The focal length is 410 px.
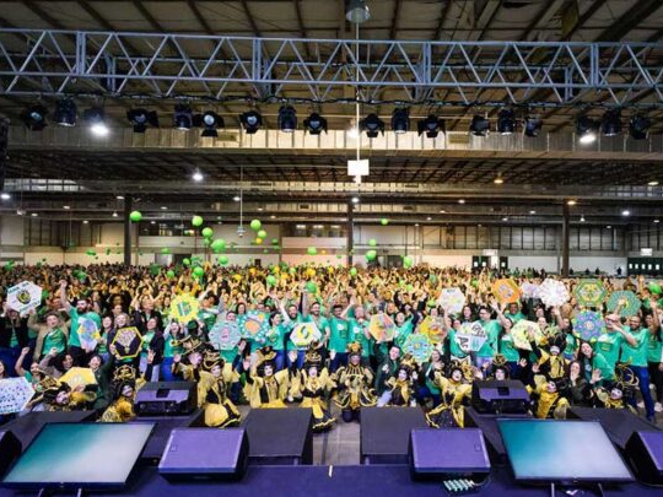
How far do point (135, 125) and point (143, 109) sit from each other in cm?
40

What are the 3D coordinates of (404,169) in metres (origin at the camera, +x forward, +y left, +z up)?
(17.97, -3.25, 3.45)

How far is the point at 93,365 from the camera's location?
20.3ft

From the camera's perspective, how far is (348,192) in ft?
64.5

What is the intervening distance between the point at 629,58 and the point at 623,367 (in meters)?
5.78

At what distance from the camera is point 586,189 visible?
719 inches

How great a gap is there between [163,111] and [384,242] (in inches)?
1219

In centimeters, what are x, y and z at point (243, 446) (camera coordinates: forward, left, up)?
(282, 57, -131)

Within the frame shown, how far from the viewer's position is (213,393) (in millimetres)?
5706

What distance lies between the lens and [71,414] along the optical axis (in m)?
4.06

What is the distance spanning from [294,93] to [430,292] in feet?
22.3

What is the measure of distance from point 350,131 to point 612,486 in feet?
27.9

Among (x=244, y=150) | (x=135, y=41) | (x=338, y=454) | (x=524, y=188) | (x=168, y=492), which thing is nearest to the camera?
(x=168, y=492)

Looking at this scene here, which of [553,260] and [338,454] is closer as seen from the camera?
[338,454]

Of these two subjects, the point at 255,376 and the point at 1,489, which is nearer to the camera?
the point at 1,489

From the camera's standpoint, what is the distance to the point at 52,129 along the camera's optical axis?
11415 mm

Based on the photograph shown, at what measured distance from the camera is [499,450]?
324 centimetres

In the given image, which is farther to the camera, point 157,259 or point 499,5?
point 157,259

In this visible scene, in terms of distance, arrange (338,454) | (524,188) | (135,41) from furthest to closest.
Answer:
(524,188), (135,41), (338,454)

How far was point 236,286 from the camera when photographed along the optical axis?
13.0 m

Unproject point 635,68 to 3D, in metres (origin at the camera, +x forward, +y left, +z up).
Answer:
(7.12, -5.55, 3.30)

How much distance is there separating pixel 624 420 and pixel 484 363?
2805 millimetres

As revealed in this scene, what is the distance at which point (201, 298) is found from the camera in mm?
9232
